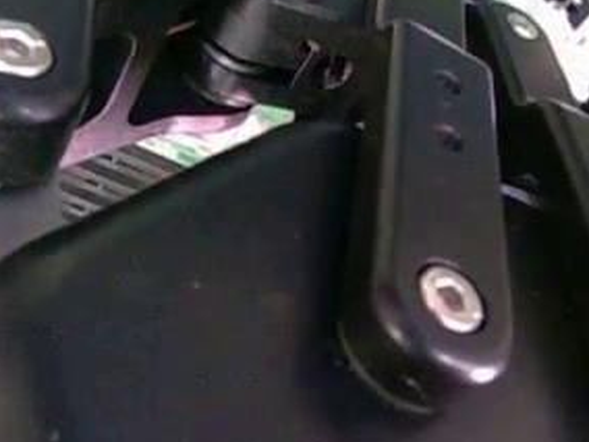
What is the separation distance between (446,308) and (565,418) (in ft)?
0.051

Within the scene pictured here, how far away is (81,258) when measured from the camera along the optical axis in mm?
61

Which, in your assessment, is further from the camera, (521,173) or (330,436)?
(521,173)

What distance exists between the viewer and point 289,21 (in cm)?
10.3

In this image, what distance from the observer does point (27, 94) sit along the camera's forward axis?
70 mm

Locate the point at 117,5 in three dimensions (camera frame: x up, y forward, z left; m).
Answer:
(0.022, 0.087, 0.018)

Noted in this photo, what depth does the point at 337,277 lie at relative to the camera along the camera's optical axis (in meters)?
0.070

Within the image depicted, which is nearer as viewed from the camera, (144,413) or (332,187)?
(144,413)

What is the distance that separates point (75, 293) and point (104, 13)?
3.8 centimetres

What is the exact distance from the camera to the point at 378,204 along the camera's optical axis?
0.232 ft

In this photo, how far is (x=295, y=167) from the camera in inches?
3.09

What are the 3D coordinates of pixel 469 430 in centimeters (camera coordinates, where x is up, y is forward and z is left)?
(-1.6, 6.4, -1.4)

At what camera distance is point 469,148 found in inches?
3.23

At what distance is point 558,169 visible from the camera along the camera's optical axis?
3.53 inches

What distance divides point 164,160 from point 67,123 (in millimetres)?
128

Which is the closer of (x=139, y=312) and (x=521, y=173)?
(x=139, y=312)

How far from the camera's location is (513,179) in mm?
98

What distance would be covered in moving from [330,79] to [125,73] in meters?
0.027

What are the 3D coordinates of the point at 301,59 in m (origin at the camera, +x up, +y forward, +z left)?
(0.021, 0.106, -0.001)

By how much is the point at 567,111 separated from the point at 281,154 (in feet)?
0.124
